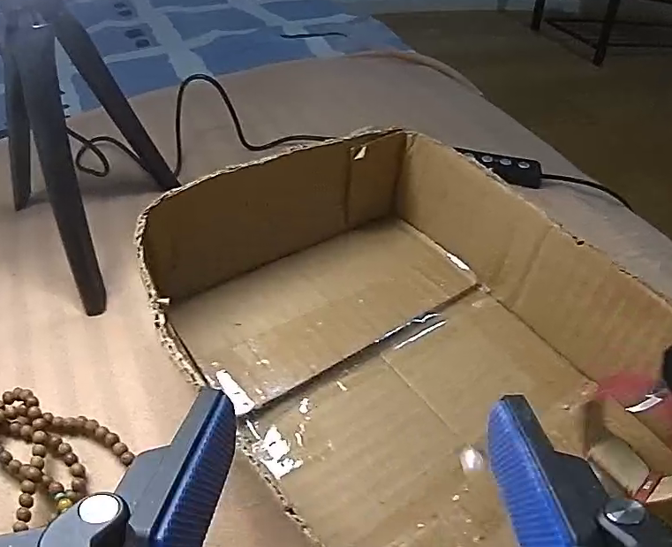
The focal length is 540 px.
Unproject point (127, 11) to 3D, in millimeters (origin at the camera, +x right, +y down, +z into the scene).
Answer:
(-316, -390, 708)

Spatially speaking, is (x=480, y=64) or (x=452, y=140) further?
(x=480, y=64)

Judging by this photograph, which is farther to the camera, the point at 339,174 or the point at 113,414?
the point at 339,174

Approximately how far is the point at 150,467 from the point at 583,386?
22.0cm

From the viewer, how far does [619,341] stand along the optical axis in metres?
0.23

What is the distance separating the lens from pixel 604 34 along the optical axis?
1.44 m

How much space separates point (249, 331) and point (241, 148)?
18.8cm

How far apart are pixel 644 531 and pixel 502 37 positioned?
181.2 centimetres

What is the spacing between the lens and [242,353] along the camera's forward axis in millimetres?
249

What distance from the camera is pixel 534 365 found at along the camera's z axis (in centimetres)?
25.4

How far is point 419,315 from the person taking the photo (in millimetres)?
272

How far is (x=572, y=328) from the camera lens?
0.25m

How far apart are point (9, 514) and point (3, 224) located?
0.699 ft

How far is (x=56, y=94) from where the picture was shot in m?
0.24

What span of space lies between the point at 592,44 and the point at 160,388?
1.82m

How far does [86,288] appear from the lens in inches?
10.86

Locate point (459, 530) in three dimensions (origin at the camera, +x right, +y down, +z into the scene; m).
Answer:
(0.047, 0.099, 0.190)

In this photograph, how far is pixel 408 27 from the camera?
1.61 metres

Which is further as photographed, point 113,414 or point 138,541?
point 113,414

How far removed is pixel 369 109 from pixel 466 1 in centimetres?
166.1

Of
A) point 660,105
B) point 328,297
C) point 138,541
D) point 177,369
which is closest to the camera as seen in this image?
point 138,541

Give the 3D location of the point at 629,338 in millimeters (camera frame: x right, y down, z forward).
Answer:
(136, 30, 226)

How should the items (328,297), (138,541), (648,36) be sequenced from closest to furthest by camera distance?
(138,541) < (328,297) < (648,36)
